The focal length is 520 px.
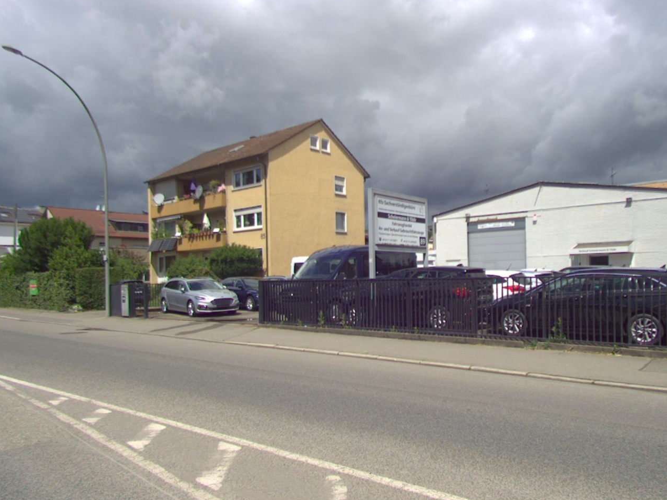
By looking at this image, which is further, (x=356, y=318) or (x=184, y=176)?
(x=184, y=176)

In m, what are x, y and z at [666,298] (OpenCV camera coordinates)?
(5.95, 0.84, 8.97)

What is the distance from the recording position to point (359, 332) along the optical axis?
12984 mm

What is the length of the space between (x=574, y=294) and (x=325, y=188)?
28614 millimetres

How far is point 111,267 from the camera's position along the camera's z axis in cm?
2724

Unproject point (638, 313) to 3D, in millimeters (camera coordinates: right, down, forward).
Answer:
(5863, 1183, 9644)

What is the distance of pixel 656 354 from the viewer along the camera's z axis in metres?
8.60

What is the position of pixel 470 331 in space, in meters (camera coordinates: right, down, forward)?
(3.39, 1.94, 12.67)

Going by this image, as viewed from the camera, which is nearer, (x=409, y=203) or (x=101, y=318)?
(x=409, y=203)

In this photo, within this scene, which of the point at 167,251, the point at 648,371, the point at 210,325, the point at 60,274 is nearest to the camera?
the point at 648,371

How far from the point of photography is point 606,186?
28.2 meters

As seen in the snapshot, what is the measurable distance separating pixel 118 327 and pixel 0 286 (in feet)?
57.9

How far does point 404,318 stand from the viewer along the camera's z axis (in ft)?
40.6

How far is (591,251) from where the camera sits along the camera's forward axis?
27.2 meters

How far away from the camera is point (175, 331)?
54.1ft

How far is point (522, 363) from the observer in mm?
8667

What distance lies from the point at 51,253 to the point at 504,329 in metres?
24.7

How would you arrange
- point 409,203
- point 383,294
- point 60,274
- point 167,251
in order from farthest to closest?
1. point 167,251
2. point 60,274
3. point 409,203
4. point 383,294

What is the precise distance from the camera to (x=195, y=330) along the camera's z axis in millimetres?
16419

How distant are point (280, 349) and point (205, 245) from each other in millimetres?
27543

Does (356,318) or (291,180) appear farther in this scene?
(291,180)

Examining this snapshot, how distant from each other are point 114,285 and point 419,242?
17.6 m

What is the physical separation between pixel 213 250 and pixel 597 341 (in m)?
32.3
